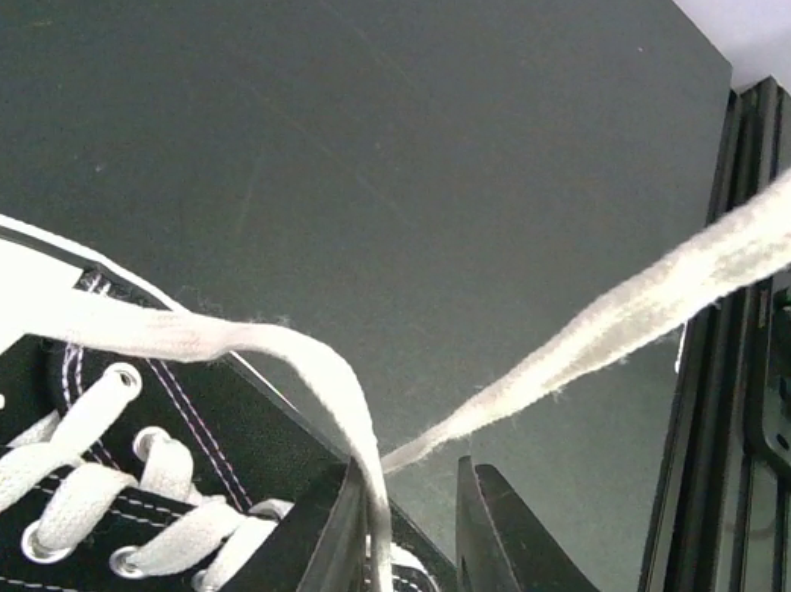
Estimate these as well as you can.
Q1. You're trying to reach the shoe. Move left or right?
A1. Going by the photo, left.

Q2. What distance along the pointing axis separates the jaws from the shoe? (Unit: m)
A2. Roughly 0.010 m.

